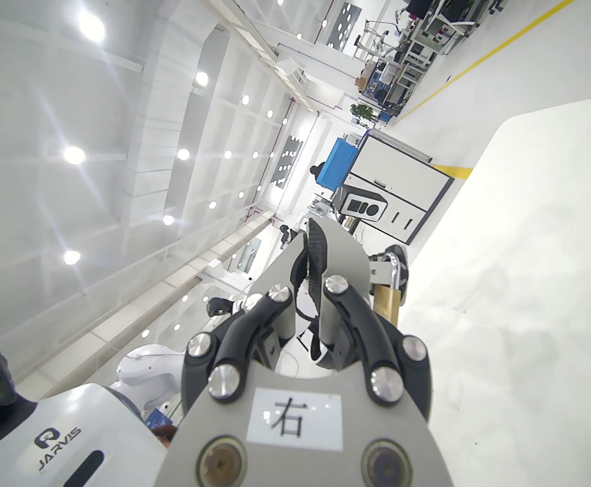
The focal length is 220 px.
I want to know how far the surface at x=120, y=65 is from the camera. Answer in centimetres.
224.7 cm
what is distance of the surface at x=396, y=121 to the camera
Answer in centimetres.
559.0 cm
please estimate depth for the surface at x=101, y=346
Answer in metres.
3.321 m
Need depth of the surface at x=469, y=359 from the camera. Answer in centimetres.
28.3 cm
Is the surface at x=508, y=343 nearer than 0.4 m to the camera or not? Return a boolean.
true
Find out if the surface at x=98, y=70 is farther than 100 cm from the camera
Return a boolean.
true
